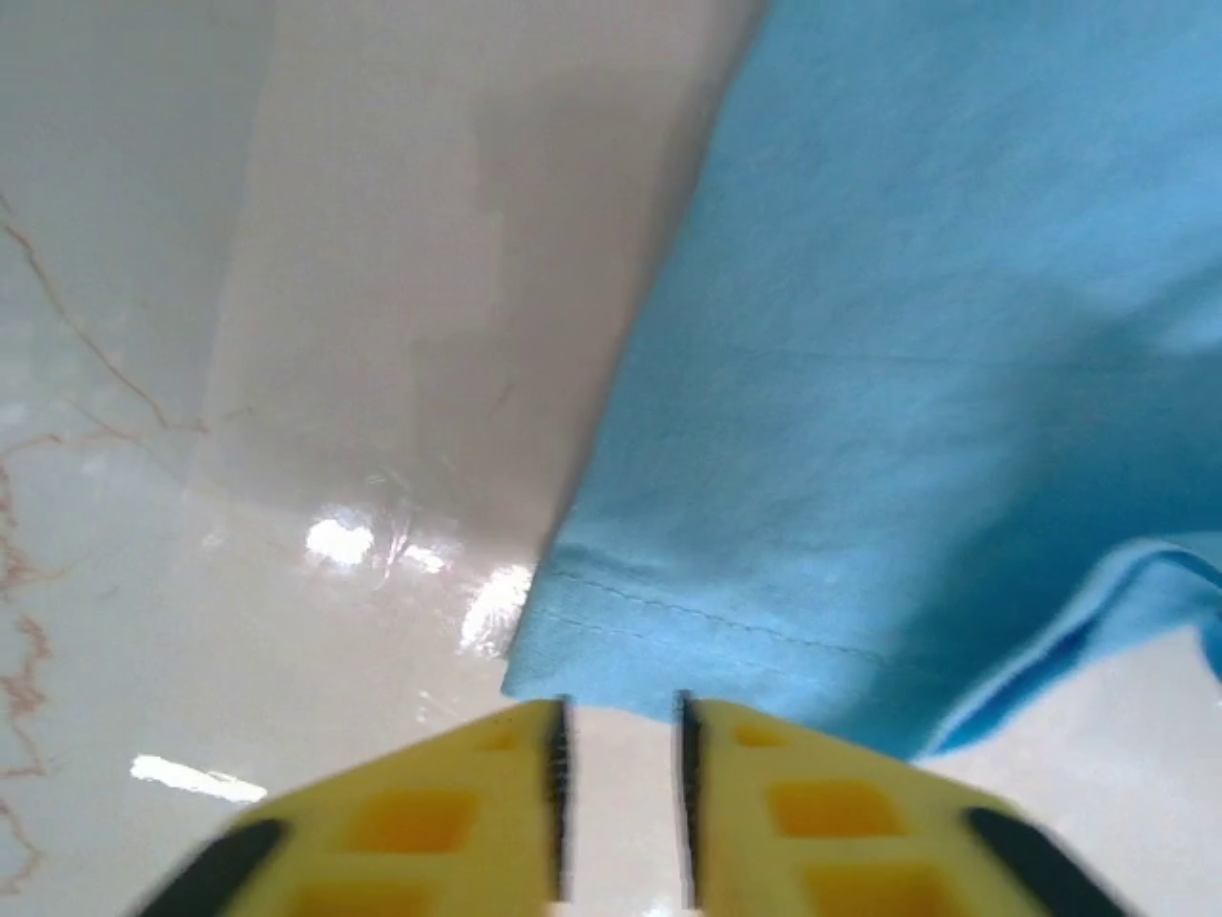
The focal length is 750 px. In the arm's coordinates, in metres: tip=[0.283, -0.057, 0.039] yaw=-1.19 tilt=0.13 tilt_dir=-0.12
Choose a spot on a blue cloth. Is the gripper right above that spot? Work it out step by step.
Blue cloth: at (905, 472)
Spot straight below the gripper: (613, 624)
Error right in the image ≈ 0.044 m
Error up in the image ≈ 0.024 m
Image right, in the arm's axes = (cos(yaw), sin(yaw)) = (cos(-1.19), sin(-1.19)) = (0.372, -0.928)
Image up, in the arm's axes = (-sin(yaw), cos(yaw)) = (0.928, 0.372)
Move = error right × image right + error up × image up = 0.044 × (0.372, -0.928) + 0.024 × (0.928, 0.372) = (0.039, -0.032) m
Target = tip + move = (0.283, -0.057) + (0.039, -0.032) = (0.322, -0.089) m
Length of the move = √(0.039² + (-0.032)²) = 0.050 m
Lined up (within 0.02 m)? 0.050 ≥ 0.02, so no
